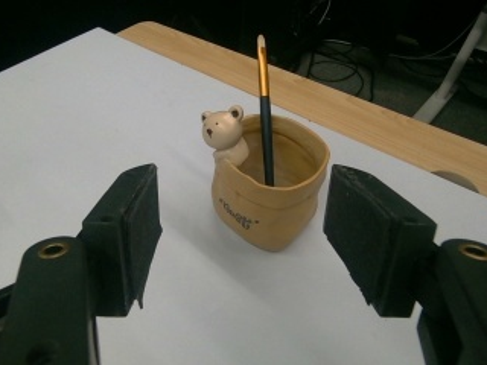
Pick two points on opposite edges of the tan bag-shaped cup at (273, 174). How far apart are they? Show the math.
True size ≈ 9.3 cm
Endpoints: (238, 233), (302, 127)
Size in the image = √((302 - 238)² + (233 - 127)²) = 124 px
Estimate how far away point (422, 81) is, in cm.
162.5
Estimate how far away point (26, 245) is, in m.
0.278
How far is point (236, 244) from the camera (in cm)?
26.8
